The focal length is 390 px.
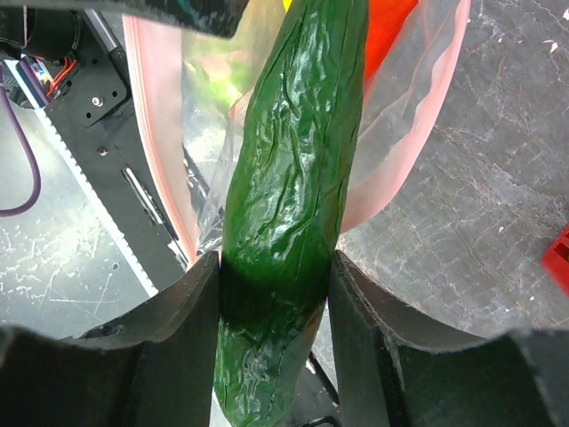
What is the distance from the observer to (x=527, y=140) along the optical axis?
337 millimetres

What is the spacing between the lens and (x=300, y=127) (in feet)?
0.380

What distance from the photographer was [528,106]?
0.332 m

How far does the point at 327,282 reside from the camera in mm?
137

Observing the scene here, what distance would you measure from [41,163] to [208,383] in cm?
43.4

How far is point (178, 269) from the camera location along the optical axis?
0.428 m

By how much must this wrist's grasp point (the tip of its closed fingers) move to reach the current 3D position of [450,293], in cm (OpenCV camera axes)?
(16.5, 6.0, 22.5)

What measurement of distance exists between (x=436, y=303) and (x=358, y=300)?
0.319 metres

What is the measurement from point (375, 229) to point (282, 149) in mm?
279

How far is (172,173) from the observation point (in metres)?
0.128

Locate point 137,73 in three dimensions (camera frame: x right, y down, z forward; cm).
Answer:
(-4.0, -3.8, 10.5)

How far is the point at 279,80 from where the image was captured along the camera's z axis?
0.114m

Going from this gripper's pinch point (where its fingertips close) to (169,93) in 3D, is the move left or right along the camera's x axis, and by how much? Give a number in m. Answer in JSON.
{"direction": "left", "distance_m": 0.030}

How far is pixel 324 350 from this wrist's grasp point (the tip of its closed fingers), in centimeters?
29.9

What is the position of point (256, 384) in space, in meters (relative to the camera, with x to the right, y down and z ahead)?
(-0.010, 0.062, 0.139)

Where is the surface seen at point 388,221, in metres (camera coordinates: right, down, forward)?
(0.101, 0.007, 0.375)

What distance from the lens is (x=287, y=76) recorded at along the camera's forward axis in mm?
113

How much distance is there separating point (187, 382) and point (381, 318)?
0.047 m

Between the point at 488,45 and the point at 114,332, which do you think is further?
the point at 488,45

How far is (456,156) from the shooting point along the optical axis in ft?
1.152

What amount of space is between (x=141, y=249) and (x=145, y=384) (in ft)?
1.304

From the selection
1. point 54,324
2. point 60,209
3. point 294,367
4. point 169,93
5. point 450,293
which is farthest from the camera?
point 54,324

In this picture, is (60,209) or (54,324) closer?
(60,209)

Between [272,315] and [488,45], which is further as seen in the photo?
[488,45]

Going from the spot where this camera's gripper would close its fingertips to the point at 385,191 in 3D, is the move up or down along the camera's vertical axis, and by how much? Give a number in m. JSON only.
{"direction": "up", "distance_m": 0.026}

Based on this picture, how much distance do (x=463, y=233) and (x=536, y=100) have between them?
0.130 m

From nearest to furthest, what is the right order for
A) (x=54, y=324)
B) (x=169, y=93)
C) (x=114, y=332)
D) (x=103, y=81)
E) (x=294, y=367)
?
(x=114, y=332), (x=169, y=93), (x=294, y=367), (x=103, y=81), (x=54, y=324)
